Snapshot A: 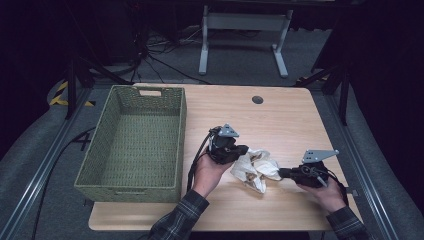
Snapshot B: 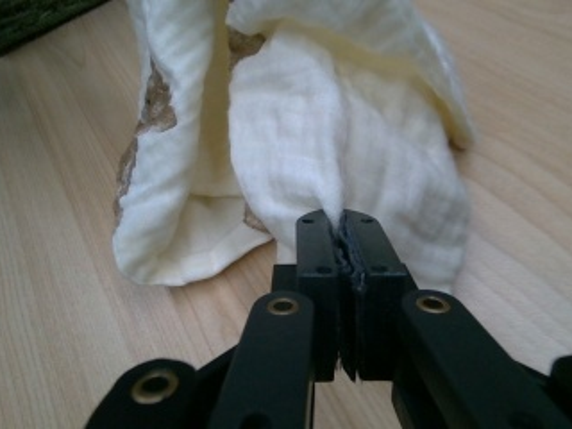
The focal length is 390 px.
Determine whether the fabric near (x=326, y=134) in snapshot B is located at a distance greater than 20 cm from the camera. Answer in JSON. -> {"result": false}
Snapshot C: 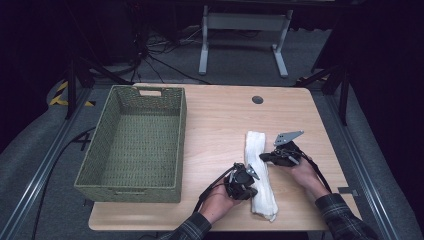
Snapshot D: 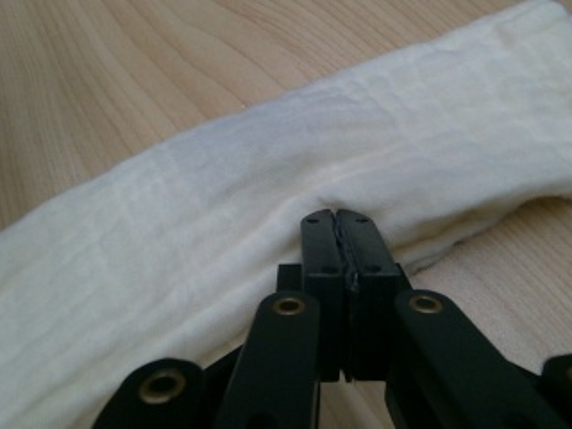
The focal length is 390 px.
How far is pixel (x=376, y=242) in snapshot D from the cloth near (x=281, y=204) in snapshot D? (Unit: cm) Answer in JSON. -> {"result_cm": 2.6}
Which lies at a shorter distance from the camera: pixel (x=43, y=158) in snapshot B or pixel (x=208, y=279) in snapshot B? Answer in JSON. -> {"result": "pixel (x=208, y=279) in snapshot B"}
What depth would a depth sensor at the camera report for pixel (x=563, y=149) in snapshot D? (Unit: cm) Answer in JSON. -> {"result_cm": 11.6}
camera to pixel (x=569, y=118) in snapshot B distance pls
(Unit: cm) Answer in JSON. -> {"result_cm": 16.8}
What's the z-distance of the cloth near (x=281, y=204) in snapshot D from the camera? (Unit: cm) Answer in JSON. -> {"result_cm": 9.5}
